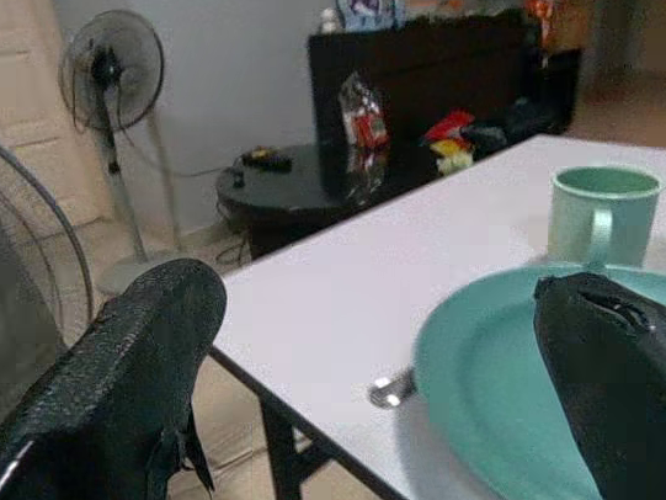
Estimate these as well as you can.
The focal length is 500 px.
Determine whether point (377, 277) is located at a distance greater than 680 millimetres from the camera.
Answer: No.
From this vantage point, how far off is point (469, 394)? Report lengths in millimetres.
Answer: 282 millimetres.
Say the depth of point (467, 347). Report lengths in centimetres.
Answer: 31.5 centimetres.
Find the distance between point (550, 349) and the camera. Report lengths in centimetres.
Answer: 9.3 centimetres.
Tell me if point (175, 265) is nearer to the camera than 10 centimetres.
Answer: Yes.
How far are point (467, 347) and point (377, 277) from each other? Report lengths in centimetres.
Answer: 15.3 centimetres.
